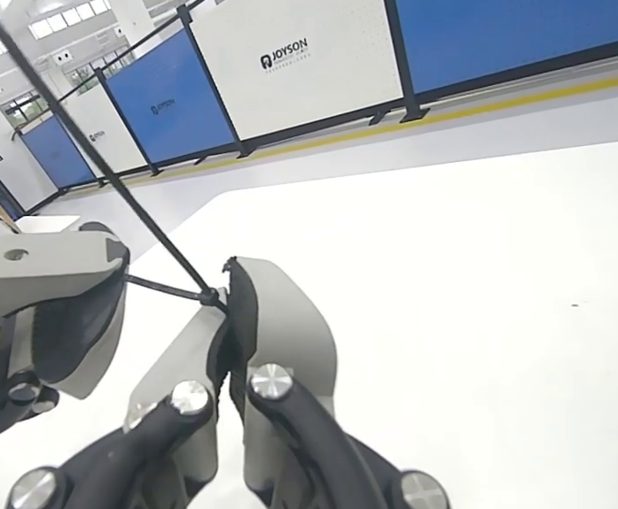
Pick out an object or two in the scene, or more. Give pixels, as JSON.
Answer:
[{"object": "thin black plastic zip tie", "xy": [56, 111]}]

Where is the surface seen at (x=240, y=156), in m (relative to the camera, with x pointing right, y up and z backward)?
(-0.538, 0.761, -3.178)

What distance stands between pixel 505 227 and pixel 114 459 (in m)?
0.368

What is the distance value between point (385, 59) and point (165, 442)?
258.6cm

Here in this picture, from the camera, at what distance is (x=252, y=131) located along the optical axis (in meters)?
3.130

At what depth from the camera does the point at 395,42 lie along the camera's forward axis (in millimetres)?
2315

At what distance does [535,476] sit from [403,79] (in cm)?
246.6

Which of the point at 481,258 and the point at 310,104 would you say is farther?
the point at 310,104

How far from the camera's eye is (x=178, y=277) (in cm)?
50.7

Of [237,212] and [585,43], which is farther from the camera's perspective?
[585,43]

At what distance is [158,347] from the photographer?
0.389m

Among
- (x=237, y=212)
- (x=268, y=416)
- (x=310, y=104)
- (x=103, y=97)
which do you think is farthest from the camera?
(x=103, y=97)

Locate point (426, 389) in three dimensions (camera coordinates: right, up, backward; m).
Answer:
(0.072, -0.085, -0.259)

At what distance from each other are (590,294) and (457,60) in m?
2.236

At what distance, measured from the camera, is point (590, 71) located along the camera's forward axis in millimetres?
1972

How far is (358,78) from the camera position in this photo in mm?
2518

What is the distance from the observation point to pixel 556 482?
0.198 metres

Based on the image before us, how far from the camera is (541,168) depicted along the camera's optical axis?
426 mm
